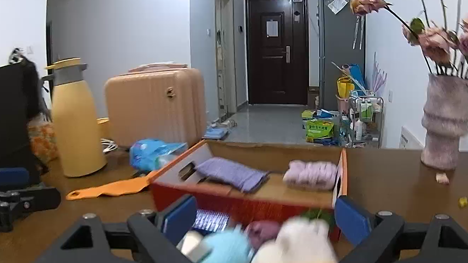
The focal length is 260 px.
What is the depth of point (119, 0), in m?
2.696
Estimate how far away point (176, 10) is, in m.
2.632
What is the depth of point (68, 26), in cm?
294.4
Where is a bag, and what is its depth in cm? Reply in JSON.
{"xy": [155, 101], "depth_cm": 67.4}
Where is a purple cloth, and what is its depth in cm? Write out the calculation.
Position in the image: (243, 178)
Edges: (199, 163), (261, 184)
Size in the image = sqrt((261 - 199)^2 + (184 - 163)^2) = 65 px
Real size: about 14.2 cm
Depth = focal length * real size / size in the image = 260 * 14.2 / 65 = 56.8 cm
